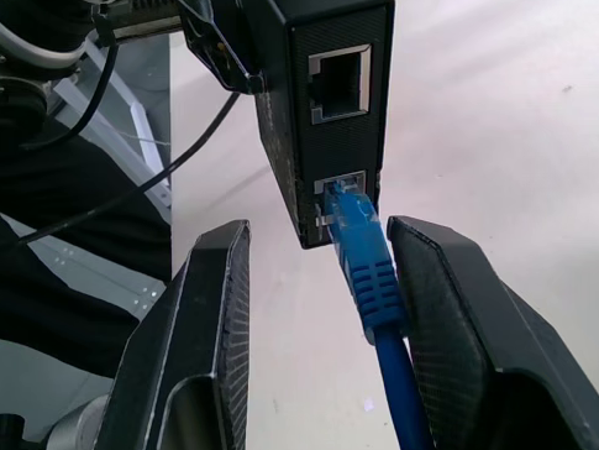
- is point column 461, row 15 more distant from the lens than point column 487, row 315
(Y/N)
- Y
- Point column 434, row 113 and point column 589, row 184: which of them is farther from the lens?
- point column 434, row 113
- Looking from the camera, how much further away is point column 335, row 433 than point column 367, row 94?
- around 4.0 in
